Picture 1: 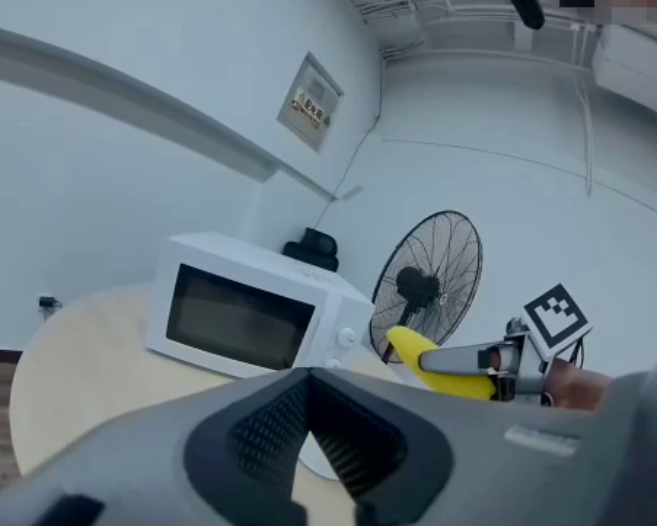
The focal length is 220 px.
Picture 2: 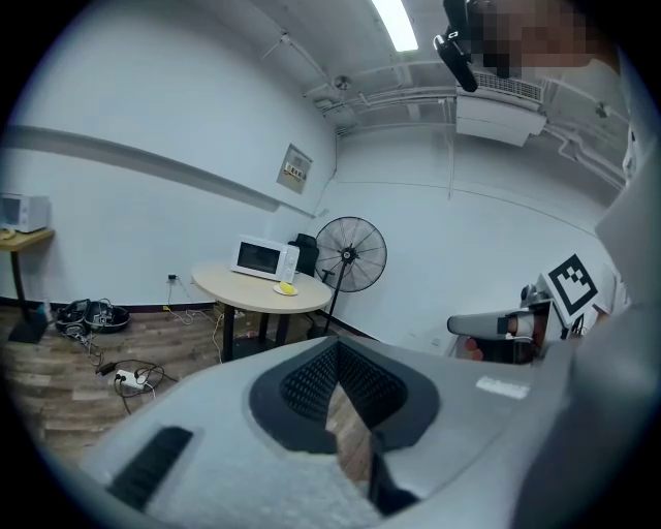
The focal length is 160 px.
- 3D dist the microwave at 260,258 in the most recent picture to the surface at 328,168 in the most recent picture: 2.06 m
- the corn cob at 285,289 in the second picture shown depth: 0.89 m
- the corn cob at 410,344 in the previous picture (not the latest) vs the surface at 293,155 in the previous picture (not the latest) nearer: the corn cob at 410,344 in the previous picture (not the latest)
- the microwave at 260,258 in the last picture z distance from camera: 0.99 m
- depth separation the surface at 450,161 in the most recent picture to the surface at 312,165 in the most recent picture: 0.64 m
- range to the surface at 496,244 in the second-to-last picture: 1.29 m
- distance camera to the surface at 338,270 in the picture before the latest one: 1.85 m
